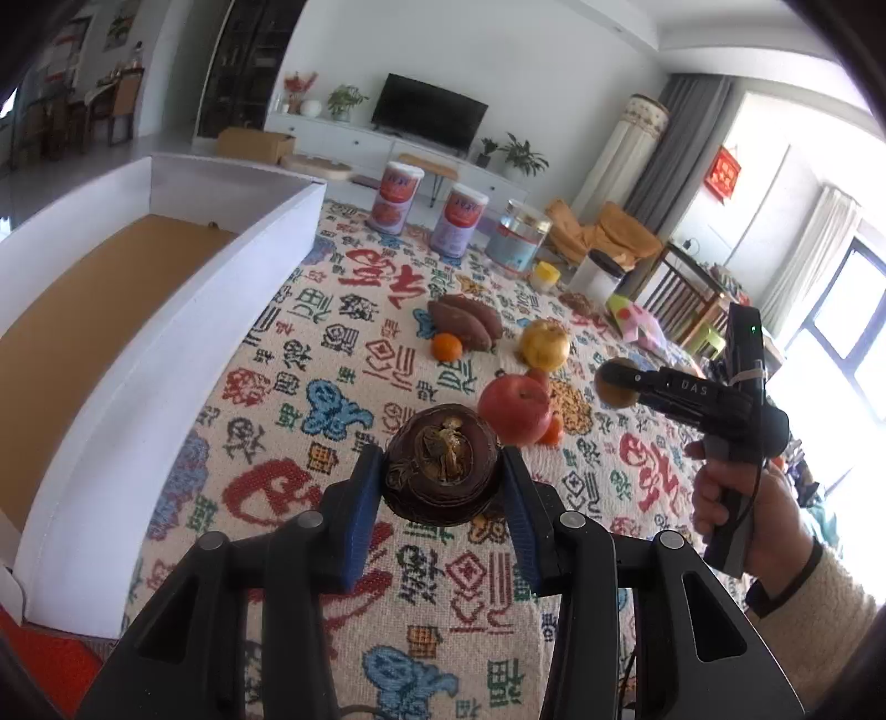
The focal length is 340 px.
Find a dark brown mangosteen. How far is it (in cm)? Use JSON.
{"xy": [441, 466], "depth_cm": 10.7}
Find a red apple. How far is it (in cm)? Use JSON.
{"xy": [513, 410], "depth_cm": 27.6}
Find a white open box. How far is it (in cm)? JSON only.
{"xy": [166, 310], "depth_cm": 14.5}
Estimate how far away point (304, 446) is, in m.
0.235
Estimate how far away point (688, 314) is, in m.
1.800
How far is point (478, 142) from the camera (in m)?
2.406
